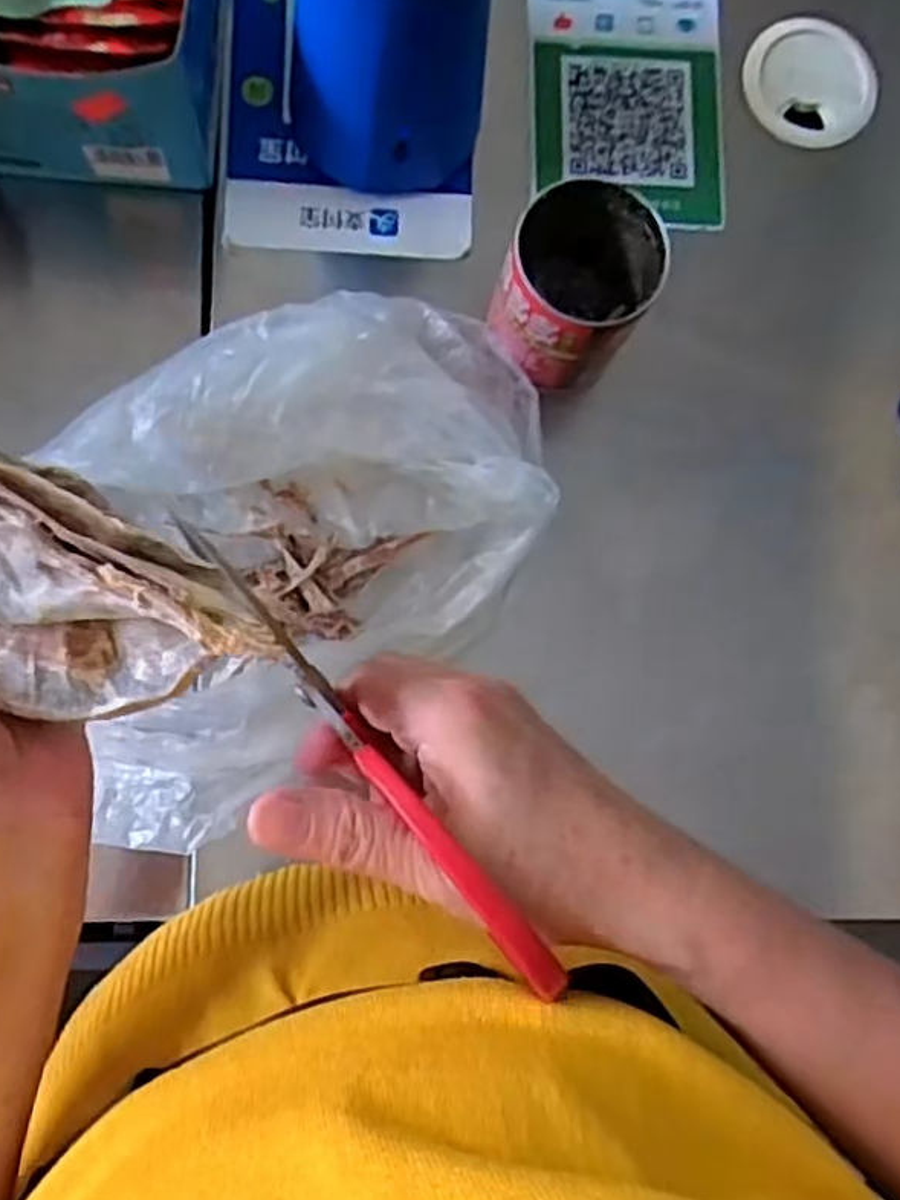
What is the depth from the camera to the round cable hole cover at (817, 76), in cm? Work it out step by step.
Opposite edges: (741, 83), (877, 83)
Actual size across the view ≈ 7.0 cm
Size in the image = 877 − 741 = 136 px
Focal length ≈ 930 px
Depth = focal length × actual size / size in the image = 930 × 7.0 / 136 = 47.9 cm
